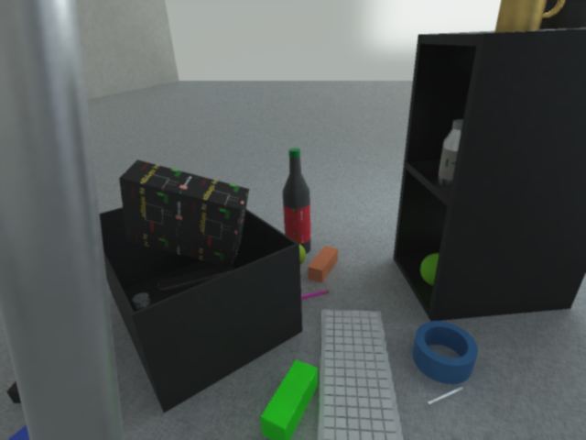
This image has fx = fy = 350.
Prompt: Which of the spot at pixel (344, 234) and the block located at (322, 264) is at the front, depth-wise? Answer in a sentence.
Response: The block located at (322, 264) is the nearer one.

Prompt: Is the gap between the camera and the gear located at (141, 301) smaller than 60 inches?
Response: yes

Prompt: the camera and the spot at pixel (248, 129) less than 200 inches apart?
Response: yes

